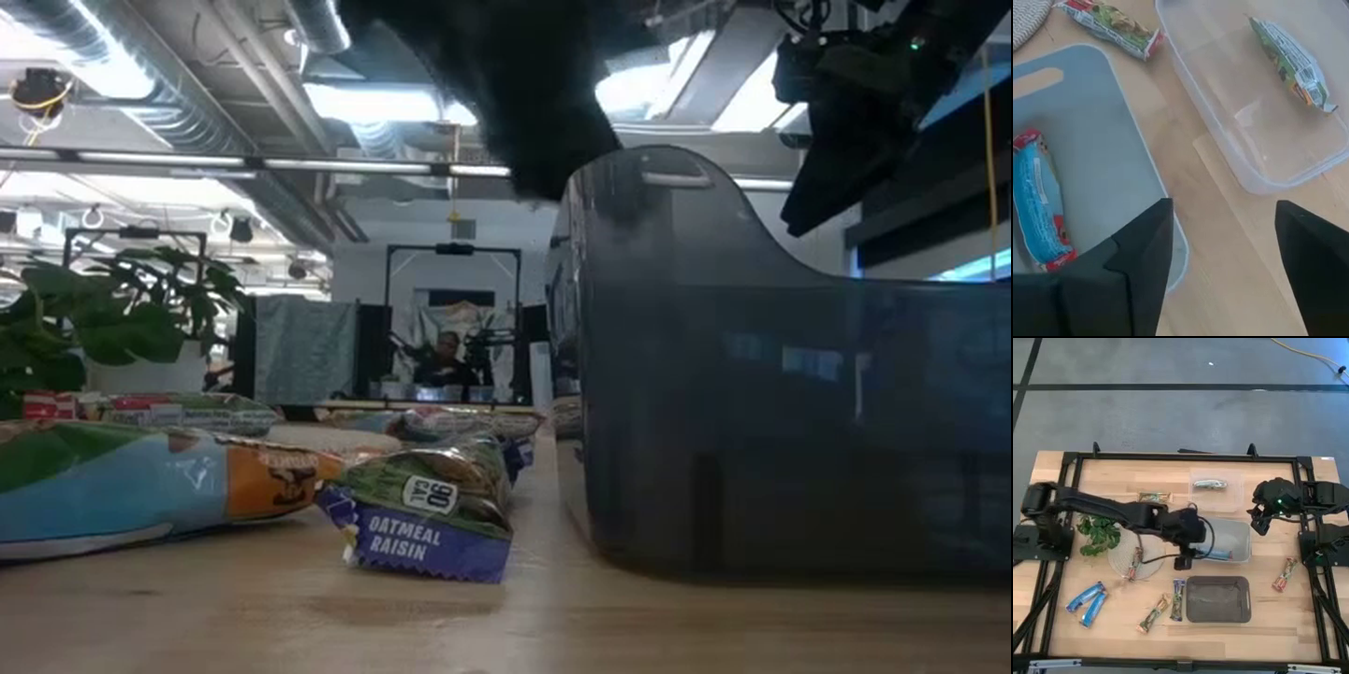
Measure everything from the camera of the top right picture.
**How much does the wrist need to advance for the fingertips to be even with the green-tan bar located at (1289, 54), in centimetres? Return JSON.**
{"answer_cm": 21.6}

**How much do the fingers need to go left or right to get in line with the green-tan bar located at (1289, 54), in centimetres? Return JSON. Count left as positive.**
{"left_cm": -7.8}

